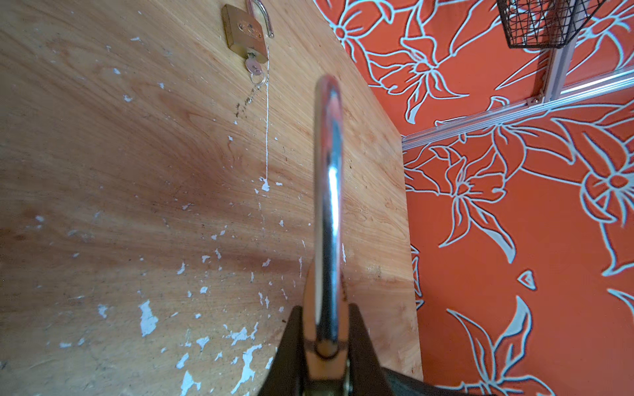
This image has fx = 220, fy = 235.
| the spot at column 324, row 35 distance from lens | 42.1 centimeters |
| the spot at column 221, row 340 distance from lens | 18.1 centimeters |
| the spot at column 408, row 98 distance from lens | 65.6 centimeters |
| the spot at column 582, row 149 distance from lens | 55.5 centimeters |
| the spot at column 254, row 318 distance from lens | 20.8 centimeters |
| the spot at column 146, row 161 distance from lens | 16.0 centimeters |
